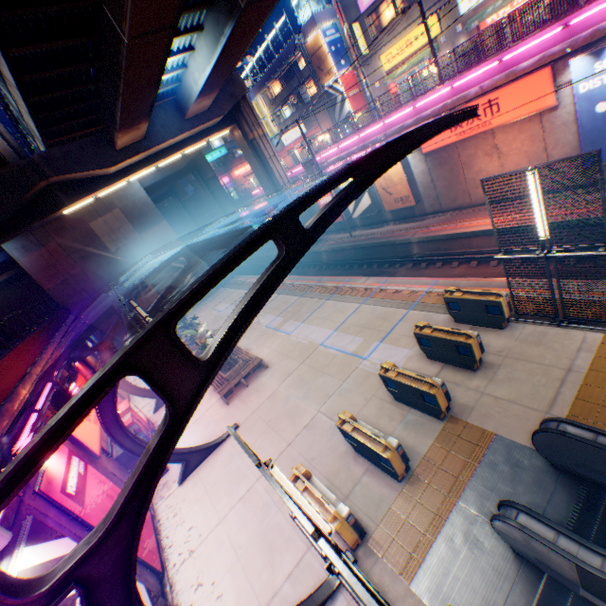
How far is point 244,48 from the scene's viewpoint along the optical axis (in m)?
16.8

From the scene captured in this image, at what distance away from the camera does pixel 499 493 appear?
21.3ft

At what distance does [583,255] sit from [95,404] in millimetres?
10610

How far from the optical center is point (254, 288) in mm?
5035

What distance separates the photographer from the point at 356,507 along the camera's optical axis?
775 centimetres

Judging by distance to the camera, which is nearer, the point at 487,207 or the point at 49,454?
the point at 49,454

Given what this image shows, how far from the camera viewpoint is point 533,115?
46.0ft

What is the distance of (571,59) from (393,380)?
47.4ft

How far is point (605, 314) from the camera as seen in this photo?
8281 millimetres

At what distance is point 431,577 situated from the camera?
596 centimetres

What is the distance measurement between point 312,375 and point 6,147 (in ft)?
118

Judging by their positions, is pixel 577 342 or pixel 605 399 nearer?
pixel 605 399

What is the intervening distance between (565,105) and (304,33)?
32.0m

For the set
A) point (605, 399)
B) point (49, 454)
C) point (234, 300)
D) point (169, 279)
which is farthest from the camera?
point (169, 279)

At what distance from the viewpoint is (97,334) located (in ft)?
95.1

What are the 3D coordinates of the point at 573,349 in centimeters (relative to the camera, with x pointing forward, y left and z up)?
(830, -741, -128)

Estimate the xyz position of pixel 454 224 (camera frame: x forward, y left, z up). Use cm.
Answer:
(1839, -917, 474)

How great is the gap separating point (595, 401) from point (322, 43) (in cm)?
4025

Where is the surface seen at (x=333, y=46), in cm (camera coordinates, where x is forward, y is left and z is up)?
(3359, -341, 2840)

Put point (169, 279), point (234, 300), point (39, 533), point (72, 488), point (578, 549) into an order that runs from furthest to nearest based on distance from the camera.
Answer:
point (169, 279)
point (234, 300)
point (72, 488)
point (39, 533)
point (578, 549)

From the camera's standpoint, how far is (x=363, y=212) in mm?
24609

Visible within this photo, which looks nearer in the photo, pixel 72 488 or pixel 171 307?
pixel 171 307

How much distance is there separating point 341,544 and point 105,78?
67.0ft
